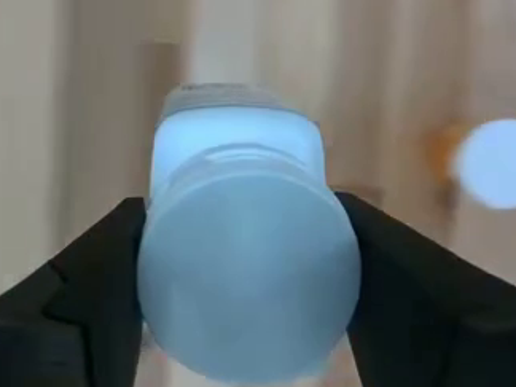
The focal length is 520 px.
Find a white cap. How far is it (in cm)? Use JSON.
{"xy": [507, 153], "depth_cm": 25.0}
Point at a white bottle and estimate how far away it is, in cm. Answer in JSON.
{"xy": [249, 260], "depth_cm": 8.2}
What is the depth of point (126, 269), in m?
0.083
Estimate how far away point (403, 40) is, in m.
0.318
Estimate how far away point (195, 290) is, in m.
0.083
